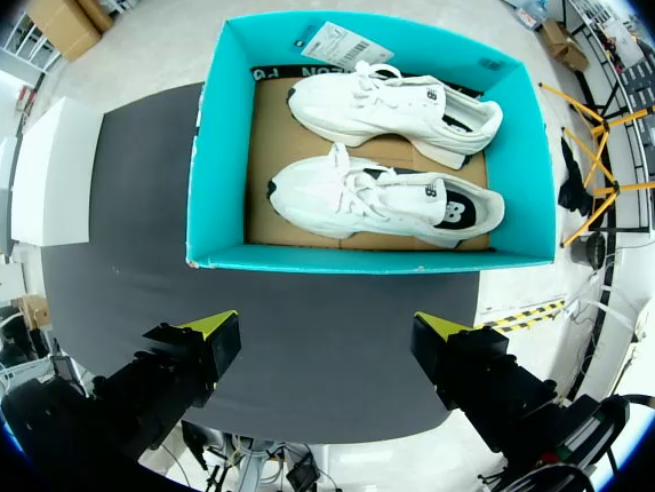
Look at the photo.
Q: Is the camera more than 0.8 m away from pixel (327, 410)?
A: no
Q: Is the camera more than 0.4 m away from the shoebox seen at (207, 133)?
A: no
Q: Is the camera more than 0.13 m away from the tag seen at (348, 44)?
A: yes
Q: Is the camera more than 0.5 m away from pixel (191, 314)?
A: no
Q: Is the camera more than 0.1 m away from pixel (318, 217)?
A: yes
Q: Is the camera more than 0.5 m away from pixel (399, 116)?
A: no
